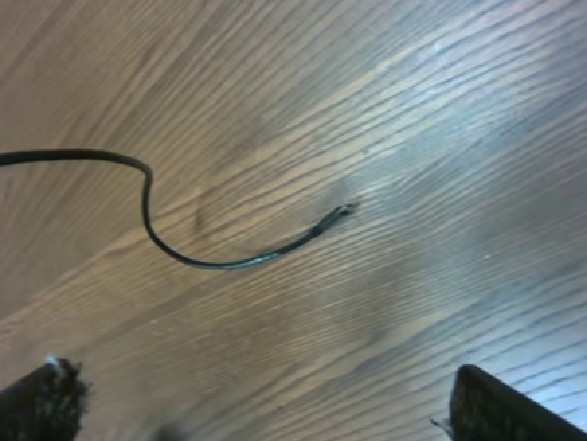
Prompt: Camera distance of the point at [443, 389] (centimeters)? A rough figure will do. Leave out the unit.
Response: 31

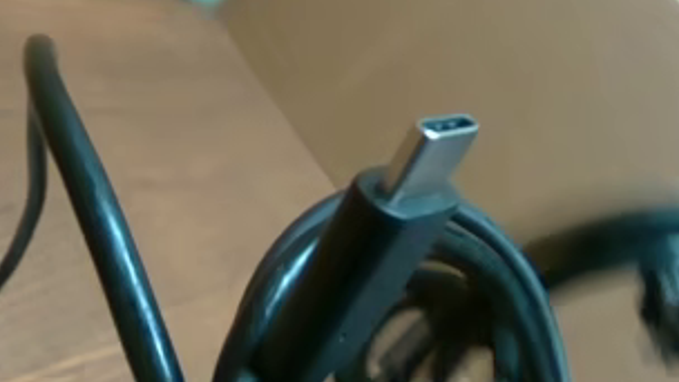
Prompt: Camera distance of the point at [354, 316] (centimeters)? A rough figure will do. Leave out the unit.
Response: 9

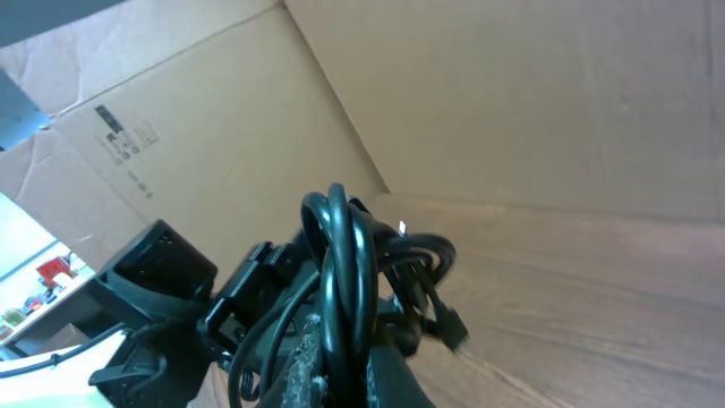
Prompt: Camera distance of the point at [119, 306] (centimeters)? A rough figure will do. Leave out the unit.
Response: 26

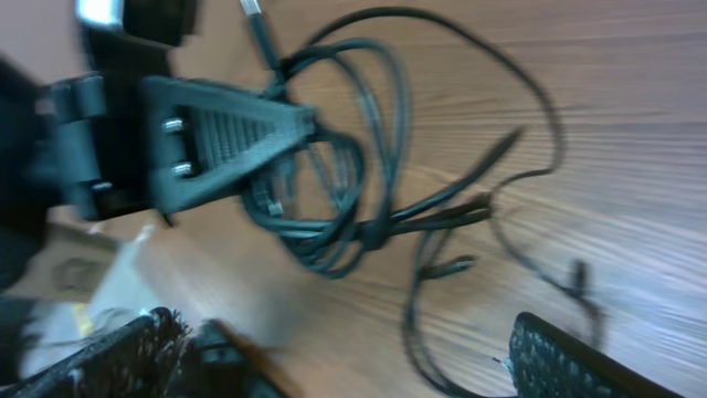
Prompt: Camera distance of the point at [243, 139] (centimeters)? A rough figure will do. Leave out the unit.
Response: 17

